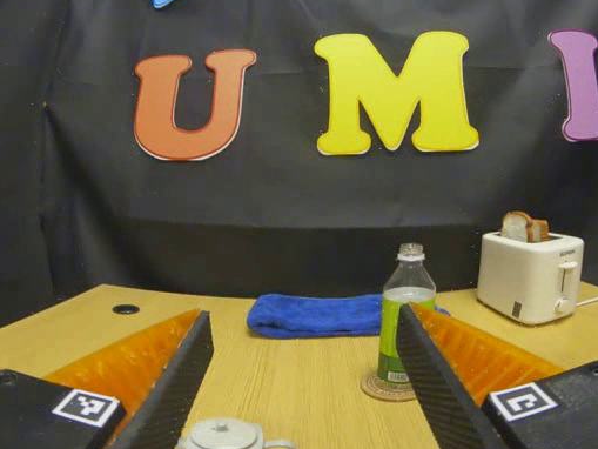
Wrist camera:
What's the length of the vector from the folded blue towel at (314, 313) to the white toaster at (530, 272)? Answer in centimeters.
35.7 cm

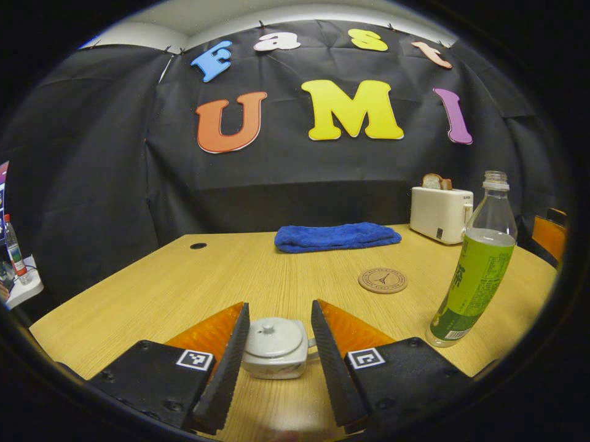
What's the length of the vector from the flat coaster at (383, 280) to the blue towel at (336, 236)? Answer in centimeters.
22.4 cm

